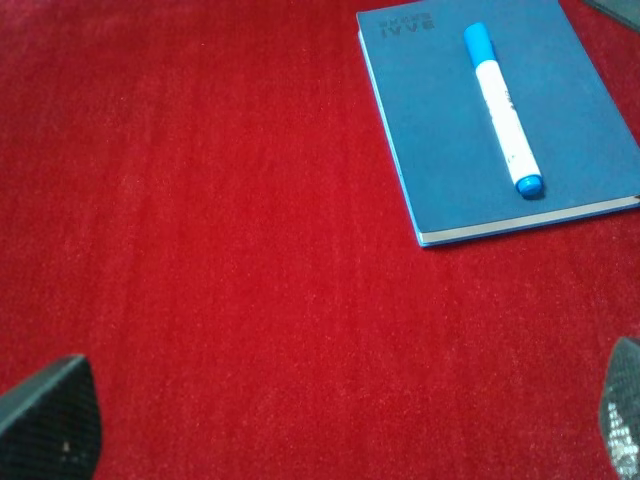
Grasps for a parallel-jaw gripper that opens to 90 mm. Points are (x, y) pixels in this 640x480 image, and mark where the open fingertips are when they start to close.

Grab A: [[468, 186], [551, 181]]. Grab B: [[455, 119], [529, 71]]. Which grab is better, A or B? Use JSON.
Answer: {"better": "B", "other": "off_balance"}

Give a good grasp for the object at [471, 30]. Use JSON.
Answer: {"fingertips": [[470, 112], [524, 103]]}

